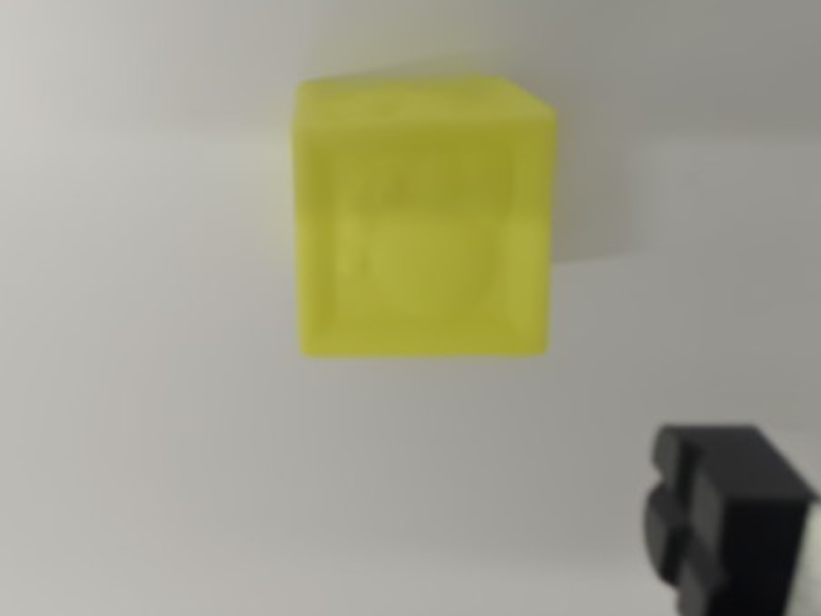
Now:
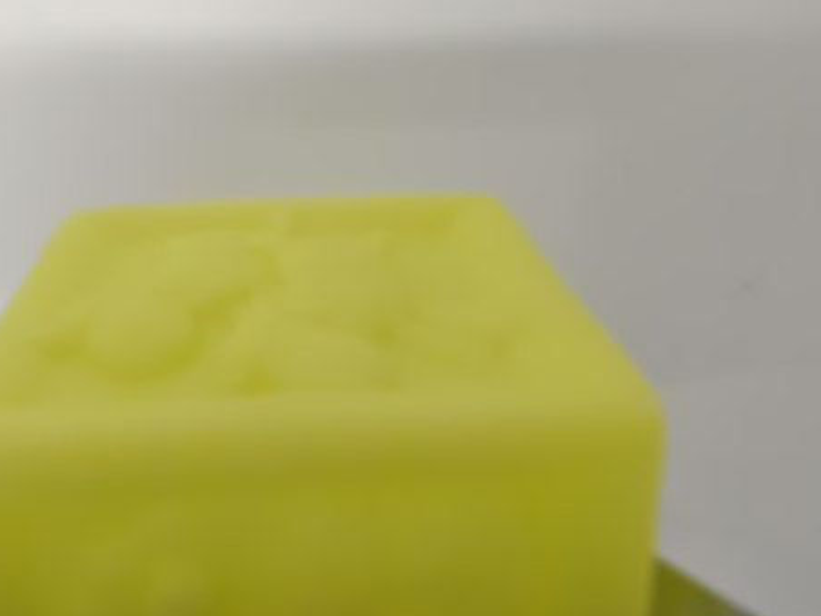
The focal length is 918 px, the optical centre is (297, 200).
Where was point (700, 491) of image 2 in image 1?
[662, 314]
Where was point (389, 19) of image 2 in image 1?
[459, 0]
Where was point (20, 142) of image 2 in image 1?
[225, 81]
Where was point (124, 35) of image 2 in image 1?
[293, 12]
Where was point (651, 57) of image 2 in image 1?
[624, 23]
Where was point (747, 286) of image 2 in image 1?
[689, 172]
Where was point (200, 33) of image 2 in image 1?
[341, 11]
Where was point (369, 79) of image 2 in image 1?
[446, 39]
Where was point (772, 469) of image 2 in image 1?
[710, 298]
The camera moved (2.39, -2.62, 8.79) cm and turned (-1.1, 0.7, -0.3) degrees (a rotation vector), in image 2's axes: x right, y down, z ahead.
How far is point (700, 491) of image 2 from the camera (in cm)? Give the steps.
Match in image 1: (662, 314)
Lens distortion: small
With the camera's turn undone = (662, 314) rotated by (1.1, -0.7, 0.3) degrees = (648, 298)
Disparity in y = 298 - 491 = -193 px
Pixels from centre = 298 - 200 = 98 px
Depth = (focal length * move down - pixels from centre * move ahead) / disparity = (918 * (-2.62) - 98 * 8.79) / (-193) = (-2405.16 - 861.42) / (-193) = -3266.58 / (-193) = 16.9 cm
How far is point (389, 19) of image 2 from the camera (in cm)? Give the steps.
Match in image 1: (459, 0)
Lens distortion: small
With the camera's turn undone = (459, 0) rotated by (1.1, -0.7, 0.3) degrees = (449, -17)
Disparity in x = 449 - 389 = 60 px
Pixels from centre = 449 - 297 = 152 px
Depth = (focal length * move right - pixels from centre * move ahead) / disparity = (918 * 2.39 - 152 * 8.79) / 60 = (2194.02 - 1336.08) / 60 = 857.94 / 60 = 14.3 cm
